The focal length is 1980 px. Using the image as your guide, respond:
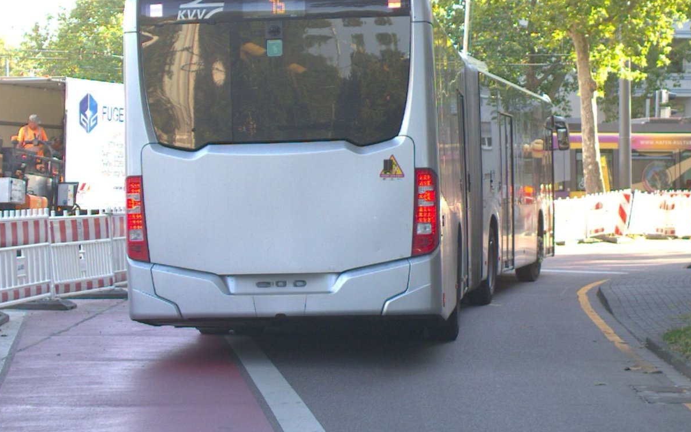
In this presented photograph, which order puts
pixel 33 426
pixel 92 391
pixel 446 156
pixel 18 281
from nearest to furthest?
1. pixel 33 426
2. pixel 92 391
3. pixel 446 156
4. pixel 18 281

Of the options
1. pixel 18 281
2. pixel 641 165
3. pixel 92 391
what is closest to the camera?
pixel 92 391

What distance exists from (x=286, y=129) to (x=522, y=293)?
12.7 metres

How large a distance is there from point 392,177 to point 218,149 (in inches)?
53.0

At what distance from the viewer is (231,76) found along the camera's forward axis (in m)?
15.1

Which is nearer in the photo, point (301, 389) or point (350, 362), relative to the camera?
point (301, 389)

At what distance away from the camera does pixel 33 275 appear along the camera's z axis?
2073 cm

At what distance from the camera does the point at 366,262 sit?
1500 cm

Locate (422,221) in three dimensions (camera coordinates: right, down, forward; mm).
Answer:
(579, 41, 14987)

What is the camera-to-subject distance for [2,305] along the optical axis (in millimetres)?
19662

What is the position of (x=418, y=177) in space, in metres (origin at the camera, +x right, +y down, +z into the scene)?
(0.56, -0.30, 15.00)

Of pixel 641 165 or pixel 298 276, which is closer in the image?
pixel 298 276

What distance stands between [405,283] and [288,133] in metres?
1.44

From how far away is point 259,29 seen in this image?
49.4ft

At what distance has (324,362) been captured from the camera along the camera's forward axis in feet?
53.5

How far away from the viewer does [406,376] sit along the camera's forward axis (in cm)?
1525

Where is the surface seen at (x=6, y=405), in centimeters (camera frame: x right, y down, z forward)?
(-223, 124, 1302)

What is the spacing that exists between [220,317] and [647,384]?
3.26 metres

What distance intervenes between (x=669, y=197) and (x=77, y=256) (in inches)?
1131

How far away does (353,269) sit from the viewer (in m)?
15.0

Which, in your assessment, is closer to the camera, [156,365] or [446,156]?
[446,156]

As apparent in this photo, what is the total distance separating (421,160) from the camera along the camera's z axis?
14.9 meters

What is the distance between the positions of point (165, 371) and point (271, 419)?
321 centimetres
